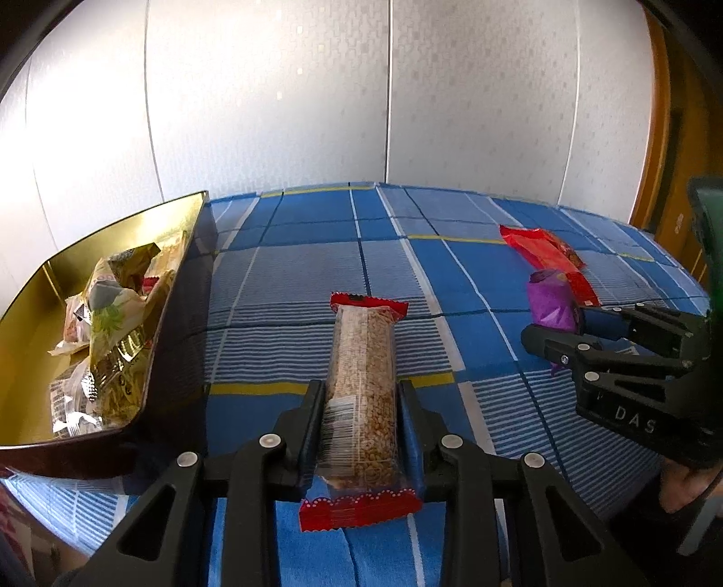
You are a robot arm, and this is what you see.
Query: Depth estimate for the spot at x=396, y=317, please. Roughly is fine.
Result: Its depth is about 0.14 m.
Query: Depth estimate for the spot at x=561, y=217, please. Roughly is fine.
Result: Its depth is about 0.35 m.
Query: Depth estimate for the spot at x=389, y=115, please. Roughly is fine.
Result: Its depth is about 0.34 m.
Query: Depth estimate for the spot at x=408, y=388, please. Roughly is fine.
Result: Its depth is about 0.11 m.
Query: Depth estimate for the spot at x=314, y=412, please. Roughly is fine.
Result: Its depth is about 0.09 m.
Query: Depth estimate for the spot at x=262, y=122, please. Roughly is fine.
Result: Its depth is about 0.32 m.
